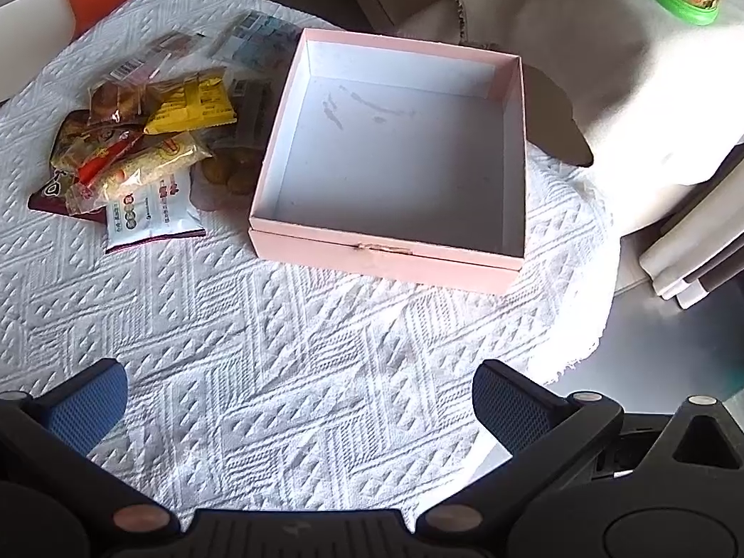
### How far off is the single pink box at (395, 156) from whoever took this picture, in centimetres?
46.2 centimetres

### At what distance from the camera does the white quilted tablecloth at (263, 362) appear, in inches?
15.5 inches

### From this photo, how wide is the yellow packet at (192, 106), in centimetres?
6.8 centimetres

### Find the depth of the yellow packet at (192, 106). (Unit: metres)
0.449 metres

